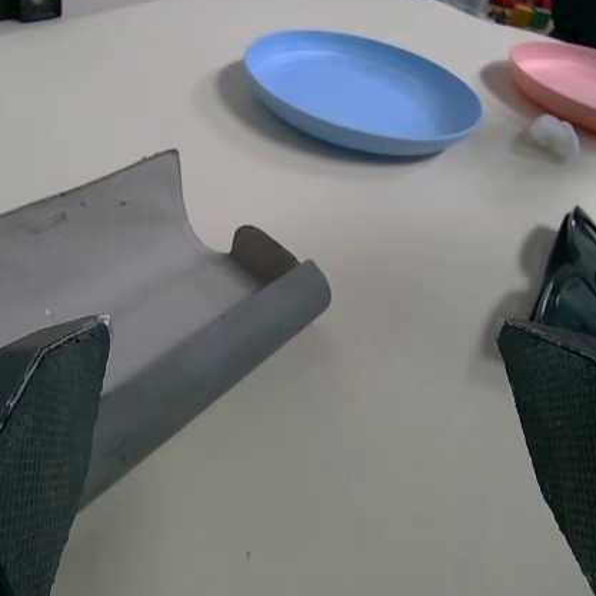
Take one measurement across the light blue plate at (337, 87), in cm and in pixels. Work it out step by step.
Physical size ≈ 18.2 cm
Edges: (245, 62), (475, 125)
Size in the image = √((475 − 245)² + (125 − 62)²) = 238 px
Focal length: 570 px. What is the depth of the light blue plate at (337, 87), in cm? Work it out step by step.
Depth = focal length × physical size ÷ size in the image = 570 × 18.2 ÷ 238 = 43.6 cm
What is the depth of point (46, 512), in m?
0.07
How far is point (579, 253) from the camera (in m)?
0.32
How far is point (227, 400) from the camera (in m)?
0.22
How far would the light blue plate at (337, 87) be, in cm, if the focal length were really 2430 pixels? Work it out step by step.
Depth = focal length × physical size ÷ size in the image = 2430 × 18.2 ÷ 238 = 185.8 cm
